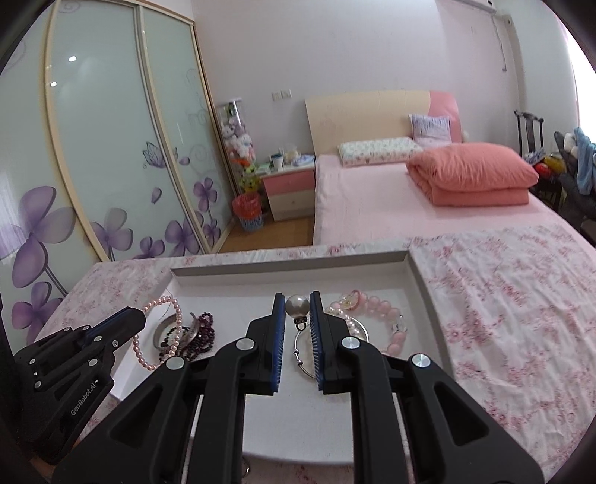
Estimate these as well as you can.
| distance camera to the spot at (x=235, y=146) | 188.6 cm |
| distance camera to the large pearl pendant located at (x=296, y=306) | 12.1 cm |
| distance camera to the spot at (x=343, y=74) | 162.1 cm |
| distance camera to the spot at (x=136, y=232) | 104.0 cm |
| distance camera to the spot at (x=172, y=346) | 20.4 cm |
| distance camera to the spot at (x=355, y=286) | 25.1 cm |
| the spot at (x=221, y=270) depth (from camera) | 29.1 cm |
| distance from the large pearl pendant located at (x=296, y=306) to the spot at (x=221, y=270) | 19.8 cm |
